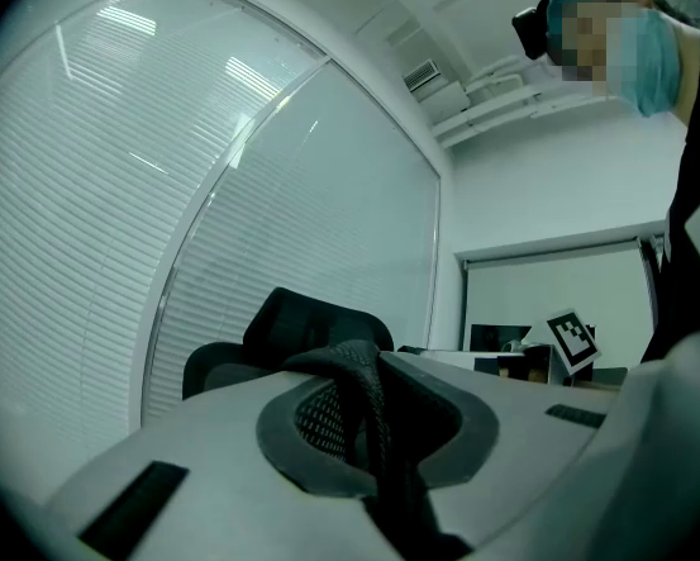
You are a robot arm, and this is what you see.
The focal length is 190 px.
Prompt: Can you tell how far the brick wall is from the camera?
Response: This image doesn't seem to have a brick wall in it.

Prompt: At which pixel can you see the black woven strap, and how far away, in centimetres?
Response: (374, 427), 9.3 centimeters

